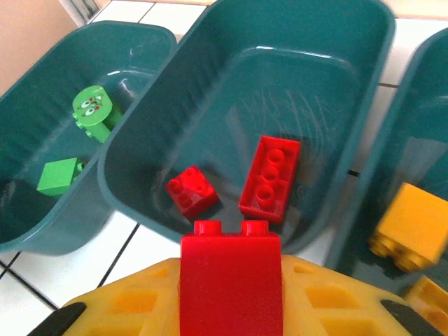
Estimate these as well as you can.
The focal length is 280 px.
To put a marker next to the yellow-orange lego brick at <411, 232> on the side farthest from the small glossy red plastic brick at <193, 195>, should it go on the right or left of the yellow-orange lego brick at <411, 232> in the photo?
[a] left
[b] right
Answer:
[b] right
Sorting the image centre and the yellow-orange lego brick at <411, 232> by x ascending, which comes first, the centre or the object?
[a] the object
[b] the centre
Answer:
[b] the centre
